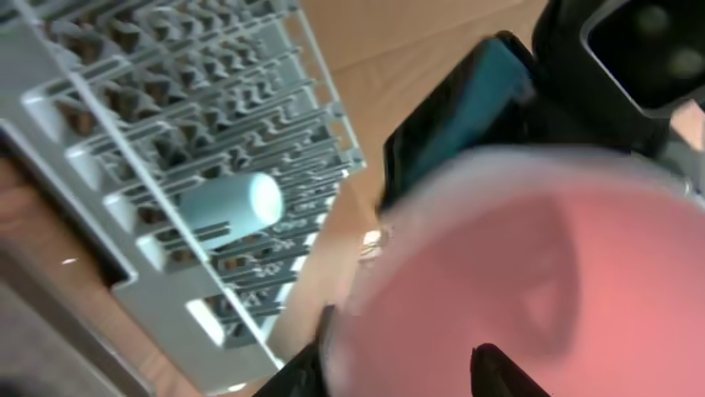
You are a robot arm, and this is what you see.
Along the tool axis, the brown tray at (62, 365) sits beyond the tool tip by 0.15 metres.
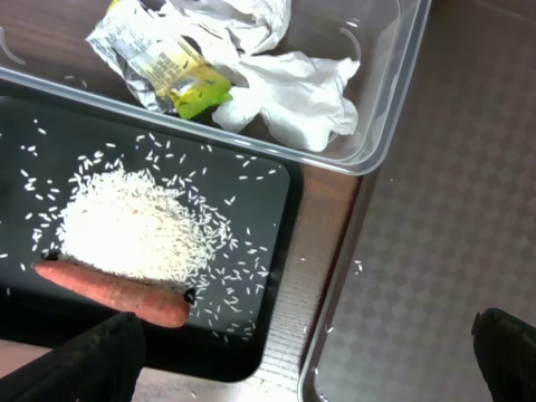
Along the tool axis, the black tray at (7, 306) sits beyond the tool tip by 0.16 metres.
